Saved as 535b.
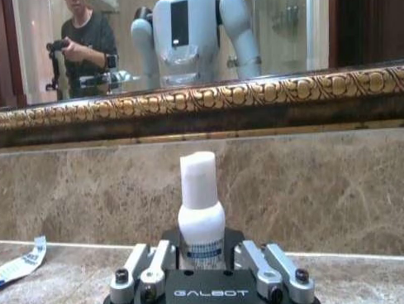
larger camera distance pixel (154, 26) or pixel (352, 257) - pixel (154, 26)
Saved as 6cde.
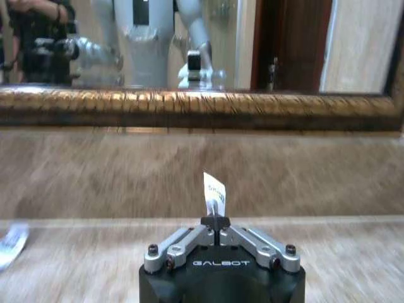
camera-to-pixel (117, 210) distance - 36.5 cm
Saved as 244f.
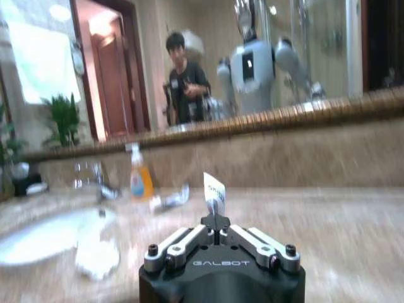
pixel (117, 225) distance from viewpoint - 60.7 cm
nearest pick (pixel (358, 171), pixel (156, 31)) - pixel (358, 171)
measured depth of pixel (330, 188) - 54.1 cm
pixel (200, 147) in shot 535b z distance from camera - 37.6 cm
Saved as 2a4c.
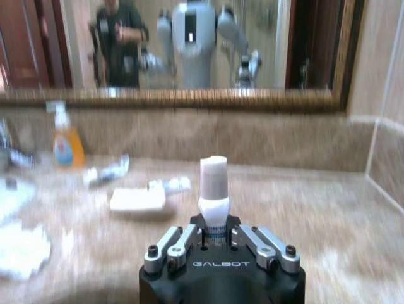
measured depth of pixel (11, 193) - 55.8 cm
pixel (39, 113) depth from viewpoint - 73.4 cm
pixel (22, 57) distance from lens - 212.7 cm
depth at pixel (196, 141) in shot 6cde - 34.4 cm
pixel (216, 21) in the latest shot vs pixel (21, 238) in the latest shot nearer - pixel (21, 238) in the latest shot
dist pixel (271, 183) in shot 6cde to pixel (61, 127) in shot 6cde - 36.1 cm
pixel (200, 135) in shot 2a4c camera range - 64.1 cm
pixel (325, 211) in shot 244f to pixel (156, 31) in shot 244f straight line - 253.3 cm
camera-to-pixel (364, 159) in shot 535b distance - 34.0 cm
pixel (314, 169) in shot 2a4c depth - 60.3 cm
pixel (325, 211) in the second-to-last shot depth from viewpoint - 45.4 cm
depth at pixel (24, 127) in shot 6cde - 32.3 cm
